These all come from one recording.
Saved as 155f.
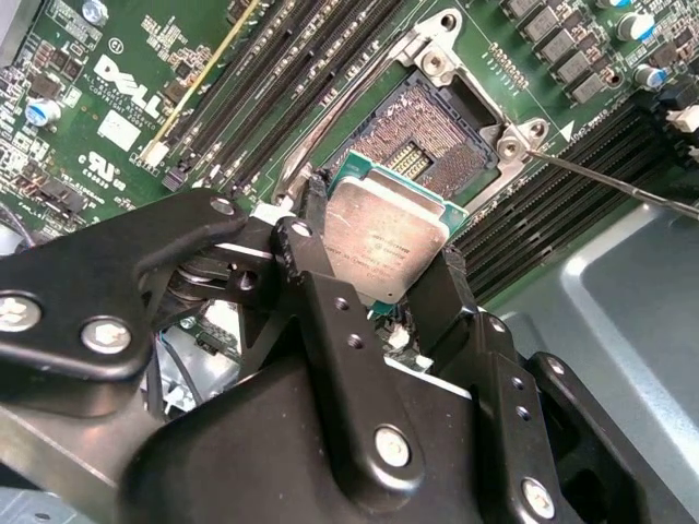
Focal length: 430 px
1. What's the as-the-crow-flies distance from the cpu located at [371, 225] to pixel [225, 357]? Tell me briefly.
About 16.1 cm apart.
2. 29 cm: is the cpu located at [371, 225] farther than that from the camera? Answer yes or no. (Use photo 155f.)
no
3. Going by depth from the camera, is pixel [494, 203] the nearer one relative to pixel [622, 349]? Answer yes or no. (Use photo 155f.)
no
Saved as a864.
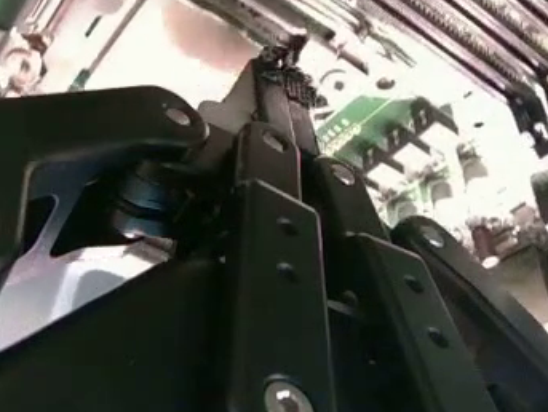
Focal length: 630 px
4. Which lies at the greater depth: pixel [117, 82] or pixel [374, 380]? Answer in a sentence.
Pixel [117, 82] lies farther out.
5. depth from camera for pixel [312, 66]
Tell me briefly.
15.9 cm.
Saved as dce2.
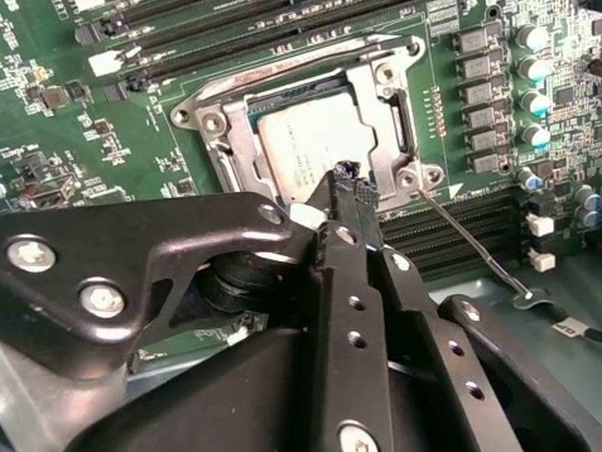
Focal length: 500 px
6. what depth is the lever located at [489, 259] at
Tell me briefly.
Somewhere near 23.6 cm.
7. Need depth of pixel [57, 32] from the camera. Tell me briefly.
About 18.3 cm from the camera.
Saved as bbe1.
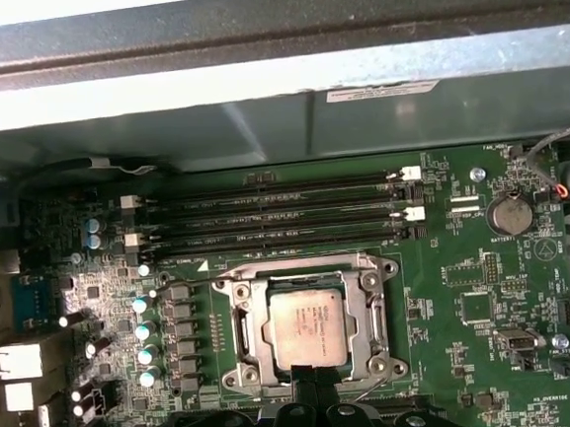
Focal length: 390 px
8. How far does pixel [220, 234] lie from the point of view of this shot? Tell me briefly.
Maybe 21.8 cm.
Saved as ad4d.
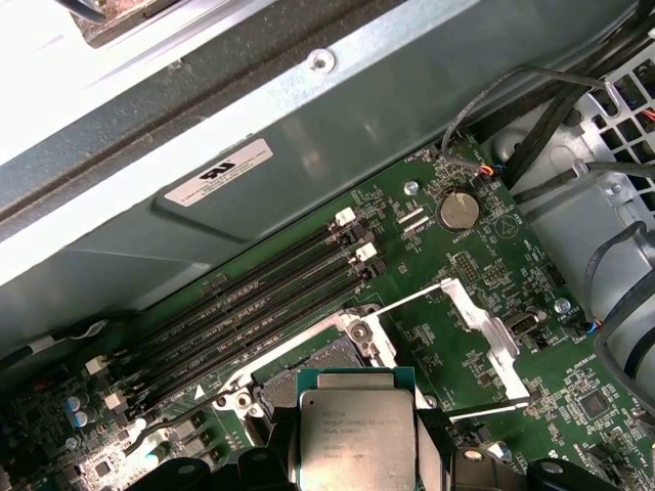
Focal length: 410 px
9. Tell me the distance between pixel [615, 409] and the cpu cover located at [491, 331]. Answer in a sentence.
That's roughly 8.4 cm.
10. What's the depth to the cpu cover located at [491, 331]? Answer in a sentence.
It's roughly 19.5 cm from the lens.
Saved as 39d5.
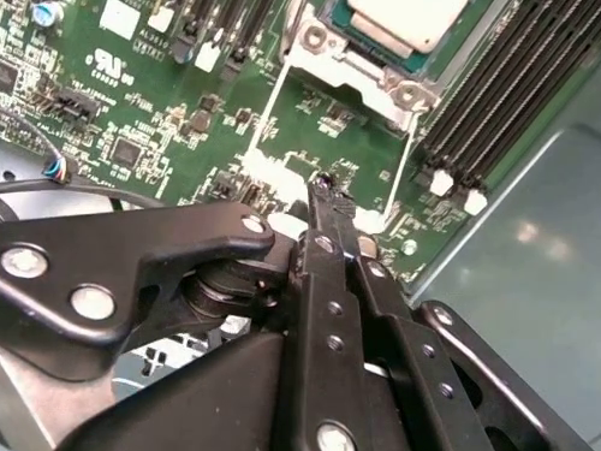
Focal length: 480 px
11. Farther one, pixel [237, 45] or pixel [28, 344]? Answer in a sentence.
Pixel [237, 45] sits farther back.
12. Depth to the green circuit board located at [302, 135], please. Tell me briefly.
Approximately 21.9 cm.
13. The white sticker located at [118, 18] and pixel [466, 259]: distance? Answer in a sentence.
They're about 19.0 cm apart.
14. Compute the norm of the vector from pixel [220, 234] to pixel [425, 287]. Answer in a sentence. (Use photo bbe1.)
I'd say 11.6 cm.
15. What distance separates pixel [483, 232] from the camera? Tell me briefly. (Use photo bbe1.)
21.1 cm.
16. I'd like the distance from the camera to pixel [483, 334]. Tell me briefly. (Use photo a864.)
Approximately 10.6 cm.
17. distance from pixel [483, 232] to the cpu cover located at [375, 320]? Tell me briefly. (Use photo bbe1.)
7.6 cm or so.
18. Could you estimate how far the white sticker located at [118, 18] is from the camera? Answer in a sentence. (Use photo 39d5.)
I'd estimate 19.0 cm.
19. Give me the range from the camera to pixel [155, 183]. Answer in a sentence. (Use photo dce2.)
Pixel [155, 183] sits about 21.4 cm away.
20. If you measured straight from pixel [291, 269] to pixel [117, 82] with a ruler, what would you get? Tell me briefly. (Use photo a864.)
Best guess: 9.5 cm.
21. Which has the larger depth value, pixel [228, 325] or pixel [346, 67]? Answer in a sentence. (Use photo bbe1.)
Pixel [228, 325], it's more distant.
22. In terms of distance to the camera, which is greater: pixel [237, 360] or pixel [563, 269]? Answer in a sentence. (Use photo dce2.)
I think pixel [563, 269].
